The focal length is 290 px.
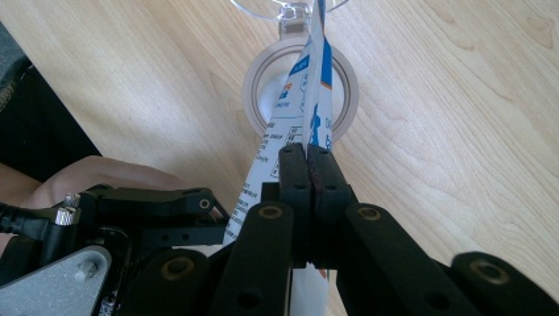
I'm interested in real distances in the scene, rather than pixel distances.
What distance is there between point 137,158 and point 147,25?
134 millimetres

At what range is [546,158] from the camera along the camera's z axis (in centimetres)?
28.3

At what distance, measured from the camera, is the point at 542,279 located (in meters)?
0.288

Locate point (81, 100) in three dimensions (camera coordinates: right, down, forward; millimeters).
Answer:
(-201, -58, 289)

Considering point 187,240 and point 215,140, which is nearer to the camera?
point 187,240

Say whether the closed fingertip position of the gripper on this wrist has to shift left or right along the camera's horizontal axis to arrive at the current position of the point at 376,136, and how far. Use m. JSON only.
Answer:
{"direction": "right", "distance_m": 0.088}

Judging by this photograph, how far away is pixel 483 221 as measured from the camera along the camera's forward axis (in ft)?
0.940

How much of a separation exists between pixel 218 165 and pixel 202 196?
0.139 meters

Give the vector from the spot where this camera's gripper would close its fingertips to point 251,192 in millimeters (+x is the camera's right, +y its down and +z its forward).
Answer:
(-24, 13, 44)

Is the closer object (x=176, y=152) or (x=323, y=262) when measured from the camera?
(x=323, y=262)

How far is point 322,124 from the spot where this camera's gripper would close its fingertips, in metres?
0.035

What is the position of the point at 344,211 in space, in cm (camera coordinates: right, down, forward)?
(1.8, 1.4, 7.7)

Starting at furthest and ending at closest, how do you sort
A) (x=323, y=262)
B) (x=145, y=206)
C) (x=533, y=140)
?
(x=533, y=140), (x=145, y=206), (x=323, y=262)

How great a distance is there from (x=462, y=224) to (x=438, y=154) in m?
0.075

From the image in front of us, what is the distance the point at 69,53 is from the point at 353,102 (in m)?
0.287

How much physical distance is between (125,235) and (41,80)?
0.302 m

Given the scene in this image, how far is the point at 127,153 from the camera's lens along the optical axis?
290 mm

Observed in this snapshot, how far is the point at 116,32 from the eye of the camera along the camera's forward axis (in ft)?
0.938

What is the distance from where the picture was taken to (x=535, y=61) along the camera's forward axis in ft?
0.919

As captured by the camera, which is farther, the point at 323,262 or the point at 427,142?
the point at 427,142

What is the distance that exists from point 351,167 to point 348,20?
0.146 meters

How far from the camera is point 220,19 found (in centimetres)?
28.4

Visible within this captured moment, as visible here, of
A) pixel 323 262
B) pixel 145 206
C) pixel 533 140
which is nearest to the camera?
pixel 323 262

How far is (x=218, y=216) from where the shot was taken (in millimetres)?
161

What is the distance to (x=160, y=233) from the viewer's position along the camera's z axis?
14.6 centimetres

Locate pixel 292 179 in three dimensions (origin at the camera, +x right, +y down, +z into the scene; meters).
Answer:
(0.004, 0.007, 0.086)

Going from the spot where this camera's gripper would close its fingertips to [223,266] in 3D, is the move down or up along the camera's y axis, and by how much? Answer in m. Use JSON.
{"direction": "down", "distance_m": 0.019}
